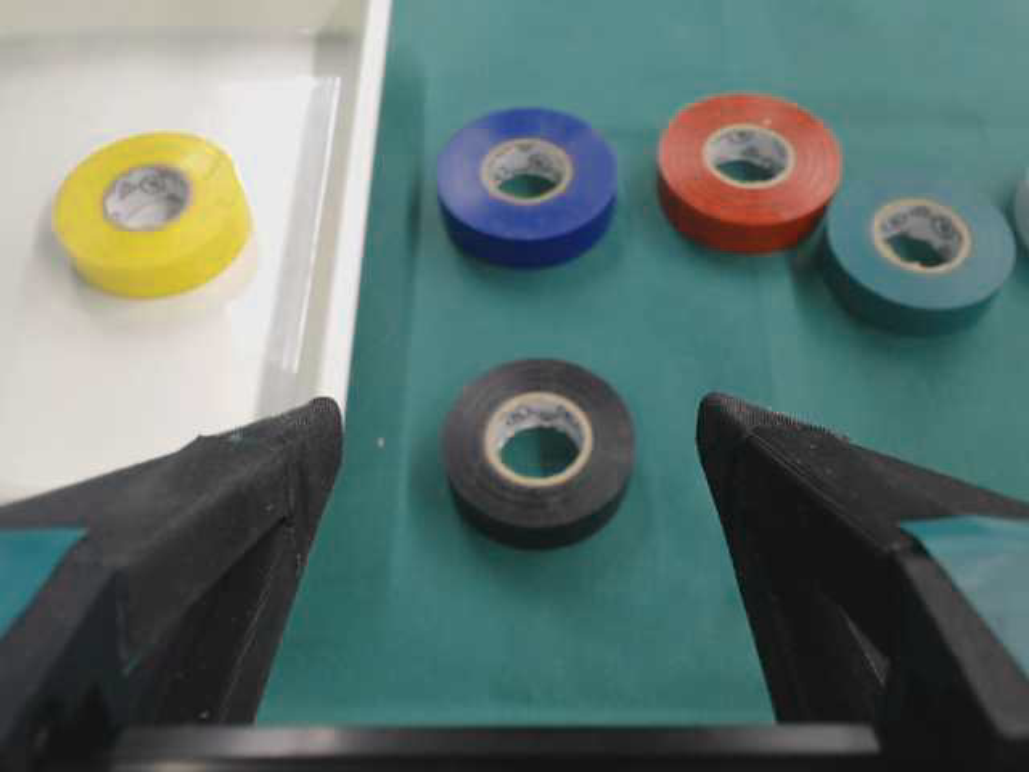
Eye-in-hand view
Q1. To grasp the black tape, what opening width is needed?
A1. Maybe 0.06 meters.

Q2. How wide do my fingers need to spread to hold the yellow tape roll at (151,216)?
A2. I'd say 0.07 meters.

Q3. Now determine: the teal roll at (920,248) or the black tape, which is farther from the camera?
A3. I think the teal roll.

